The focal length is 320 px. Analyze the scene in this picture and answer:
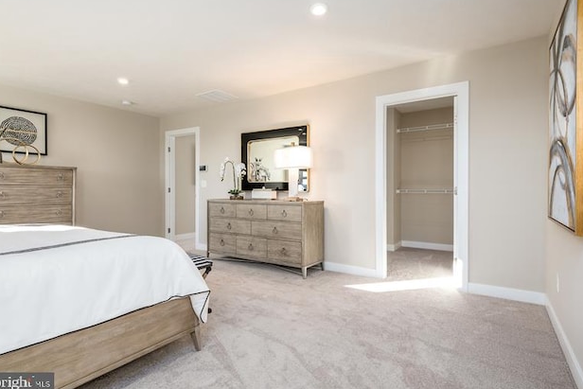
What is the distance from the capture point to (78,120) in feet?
16.0

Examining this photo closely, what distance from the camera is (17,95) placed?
4.23m

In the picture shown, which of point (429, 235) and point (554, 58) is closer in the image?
point (554, 58)

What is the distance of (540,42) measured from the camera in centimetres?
286

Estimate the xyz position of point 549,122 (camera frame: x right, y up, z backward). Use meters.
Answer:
(2.13, 0.59, -2.64)

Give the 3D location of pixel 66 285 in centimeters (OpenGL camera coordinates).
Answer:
(-97, -39, -138)

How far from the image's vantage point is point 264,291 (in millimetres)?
3192

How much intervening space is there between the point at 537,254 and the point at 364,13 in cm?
258

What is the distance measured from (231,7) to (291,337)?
243 centimetres

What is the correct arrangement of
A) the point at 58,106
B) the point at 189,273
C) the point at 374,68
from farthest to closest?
the point at 58,106 > the point at 374,68 > the point at 189,273

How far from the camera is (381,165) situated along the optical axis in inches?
145

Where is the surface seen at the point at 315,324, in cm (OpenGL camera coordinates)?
(18, -98, -242)

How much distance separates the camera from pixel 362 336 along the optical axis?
7.29ft

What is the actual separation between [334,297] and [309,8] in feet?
8.09

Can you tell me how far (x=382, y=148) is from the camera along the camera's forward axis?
3681 millimetres

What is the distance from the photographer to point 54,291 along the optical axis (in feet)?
4.40

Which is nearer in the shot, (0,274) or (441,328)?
(0,274)

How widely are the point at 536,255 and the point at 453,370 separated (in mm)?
1756

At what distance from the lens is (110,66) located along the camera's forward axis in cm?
354

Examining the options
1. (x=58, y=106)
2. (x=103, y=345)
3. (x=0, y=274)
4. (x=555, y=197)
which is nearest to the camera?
(x=0, y=274)

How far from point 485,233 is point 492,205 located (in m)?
0.27

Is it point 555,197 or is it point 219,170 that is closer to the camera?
point 555,197

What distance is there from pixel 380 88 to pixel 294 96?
1.20m
